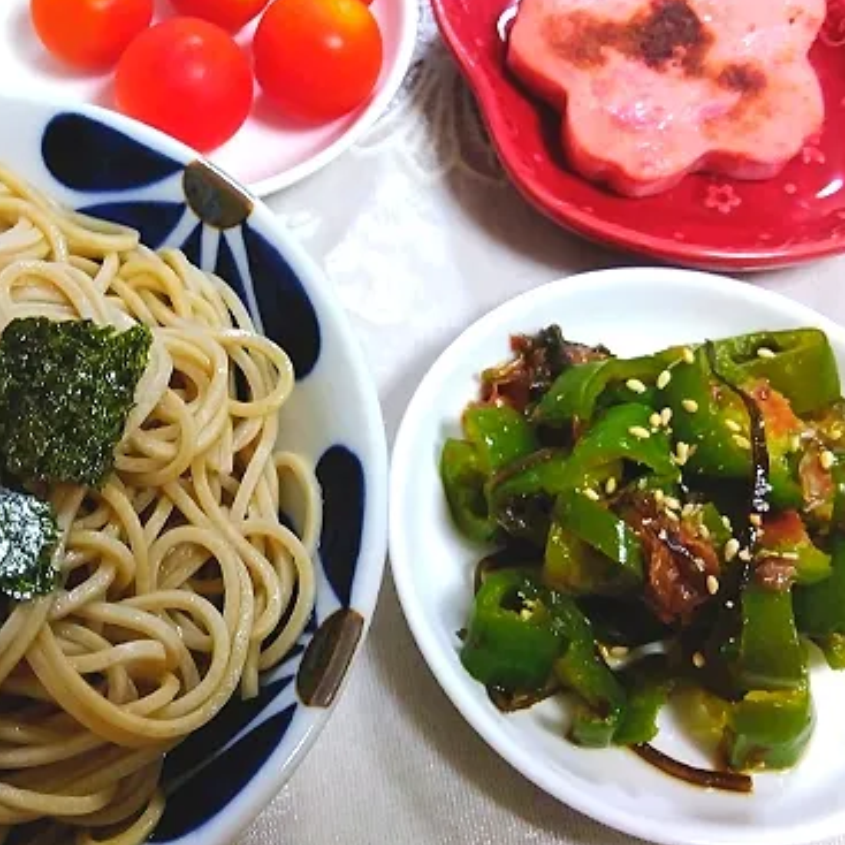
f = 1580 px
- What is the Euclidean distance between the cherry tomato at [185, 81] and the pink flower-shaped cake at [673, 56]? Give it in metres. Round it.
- 0.11 metres
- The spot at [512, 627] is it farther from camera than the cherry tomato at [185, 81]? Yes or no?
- No
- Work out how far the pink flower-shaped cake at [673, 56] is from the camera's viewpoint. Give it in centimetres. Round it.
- 34 centimetres
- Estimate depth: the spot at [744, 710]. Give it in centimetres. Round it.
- 26 centimetres
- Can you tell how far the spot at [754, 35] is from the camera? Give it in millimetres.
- 341 millimetres
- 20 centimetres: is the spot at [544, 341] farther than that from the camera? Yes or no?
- Yes
